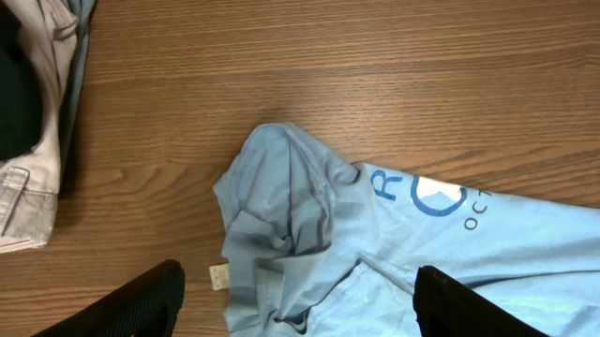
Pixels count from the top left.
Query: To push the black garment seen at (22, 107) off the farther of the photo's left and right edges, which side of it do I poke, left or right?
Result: left
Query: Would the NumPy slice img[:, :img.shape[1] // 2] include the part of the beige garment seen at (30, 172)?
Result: yes
